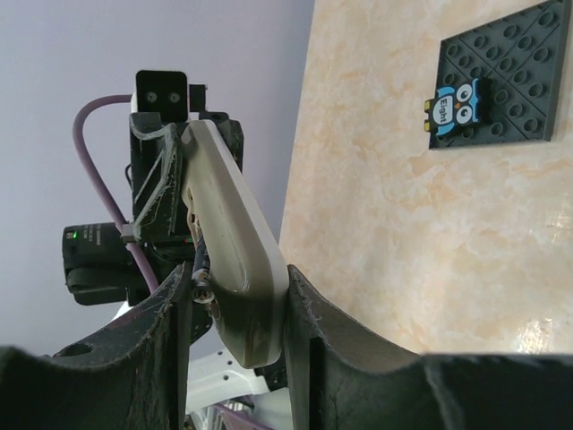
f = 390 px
Question: Determine whether the point at (261, 357) or the point at (321, 156) is closer to the camera. Reply in plain English.
Answer: I'd say the point at (261, 357).

Question: Where along the depth axis is the point at (148, 35), counting from the camera, in meters? Reply in plain English.
Answer: 0.665m.

Question: Estimate the distance between the camera and the point at (367, 75). (Unit: meters) Reply in plain English.
Answer: 0.597m or so.

Question: I need to know if the point at (445, 251) is closer than 0.3m to the camera. Yes or no?
Answer: no

Question: For this image, is the camera closer to the point at (463, 81) or not, when compared with the point at (205, 220)? Yes or no?
Answer: no

Question: If I drew a straight line from the point at (321, 156) to the point at (261, 357), how long would it be, in meters? Reply in plain English.
Answer: Approximately 0.586m.

